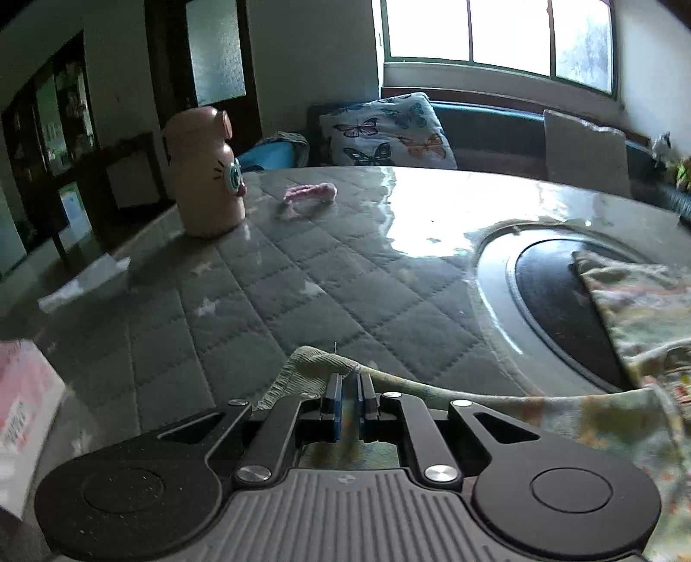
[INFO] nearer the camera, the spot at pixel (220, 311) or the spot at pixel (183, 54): The spot at pixel (220, 311)
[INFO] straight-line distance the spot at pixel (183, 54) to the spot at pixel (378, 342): 2.76 m
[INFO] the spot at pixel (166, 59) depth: 1.60 m
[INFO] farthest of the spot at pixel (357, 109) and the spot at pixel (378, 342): The spot at pixel (357, 109)
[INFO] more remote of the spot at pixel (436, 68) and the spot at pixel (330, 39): The spot at pixel (436, 68)
